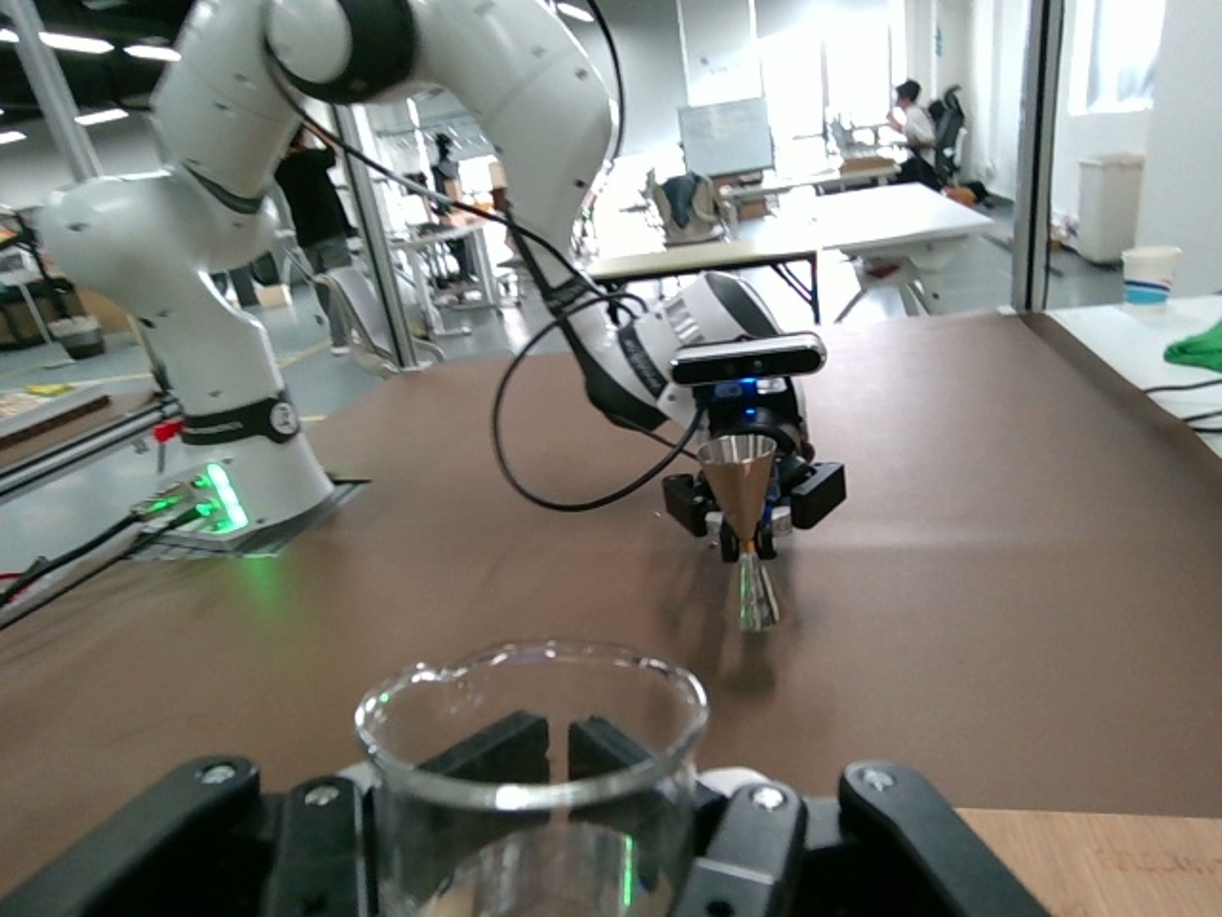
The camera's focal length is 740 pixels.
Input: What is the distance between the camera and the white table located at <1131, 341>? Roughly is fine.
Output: 1.01 m
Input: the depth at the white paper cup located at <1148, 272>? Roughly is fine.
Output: 1.11 m
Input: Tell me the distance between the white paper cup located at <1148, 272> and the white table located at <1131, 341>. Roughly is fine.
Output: 0.19 m
